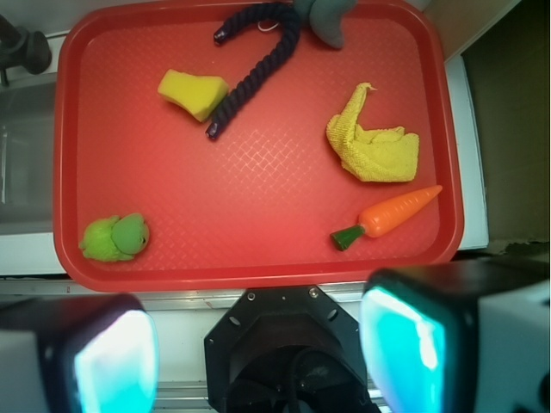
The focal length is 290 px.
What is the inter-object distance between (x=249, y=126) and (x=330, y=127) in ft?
0.26

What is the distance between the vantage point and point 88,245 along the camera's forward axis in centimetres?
25.4

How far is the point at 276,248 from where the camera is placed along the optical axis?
0.911 ft

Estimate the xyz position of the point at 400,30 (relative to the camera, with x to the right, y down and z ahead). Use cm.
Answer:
(15.4, -19.9, 29.7)

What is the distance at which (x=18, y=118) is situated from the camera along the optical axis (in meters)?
0.29

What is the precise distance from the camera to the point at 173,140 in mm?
283

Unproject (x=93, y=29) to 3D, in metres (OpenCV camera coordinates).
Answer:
(-0.179, -0.193, 0.281)

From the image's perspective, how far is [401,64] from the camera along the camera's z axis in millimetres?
294

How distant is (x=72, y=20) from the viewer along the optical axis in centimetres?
28.1

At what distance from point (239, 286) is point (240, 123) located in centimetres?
16.0

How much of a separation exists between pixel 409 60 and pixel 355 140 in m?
0.12

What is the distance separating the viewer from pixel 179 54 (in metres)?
0.29

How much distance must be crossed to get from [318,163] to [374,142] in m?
0.06

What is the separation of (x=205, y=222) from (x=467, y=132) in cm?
30.6

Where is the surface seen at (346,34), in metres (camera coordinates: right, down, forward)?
(0.091, -0.189, 0.294)

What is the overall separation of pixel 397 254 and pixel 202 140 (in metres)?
0.23

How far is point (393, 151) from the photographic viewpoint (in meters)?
0.28

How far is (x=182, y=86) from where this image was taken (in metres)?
0.26
